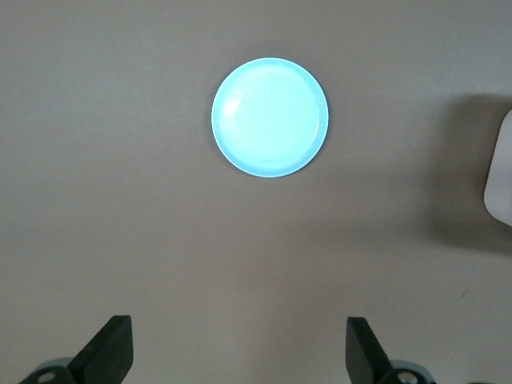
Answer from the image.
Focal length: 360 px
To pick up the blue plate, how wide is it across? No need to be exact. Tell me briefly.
From the image, the width of the blue plate is estimated at 7 inches.
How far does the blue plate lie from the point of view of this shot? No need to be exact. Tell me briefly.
In this image, the depth of the blue plate is roughly 23 inches.
